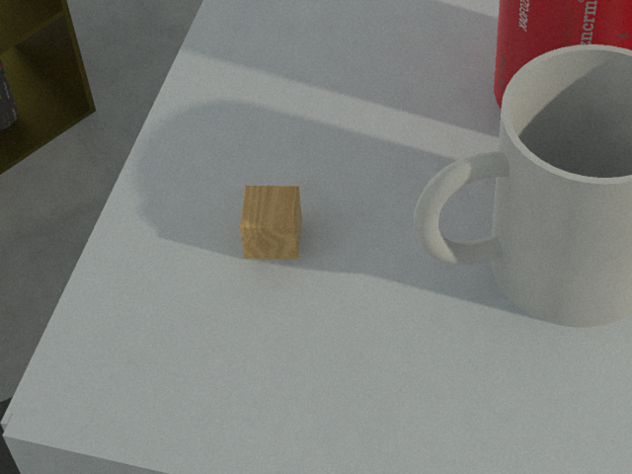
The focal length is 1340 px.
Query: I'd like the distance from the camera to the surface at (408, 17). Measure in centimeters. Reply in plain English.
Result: Seen from the camera, the surface at (408, 17) lies at a depth of 68.4 centimetres.
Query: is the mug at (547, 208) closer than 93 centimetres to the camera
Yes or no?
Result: Yes.
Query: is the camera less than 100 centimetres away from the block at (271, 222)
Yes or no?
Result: Yes.
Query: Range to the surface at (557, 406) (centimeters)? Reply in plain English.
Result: From the viewpoint of this photo, the surface at (557, 406) is 53.8 centimetres away.
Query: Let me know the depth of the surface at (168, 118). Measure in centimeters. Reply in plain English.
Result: The surface at (168, 118) is at a depth of 64.9 centimetres.
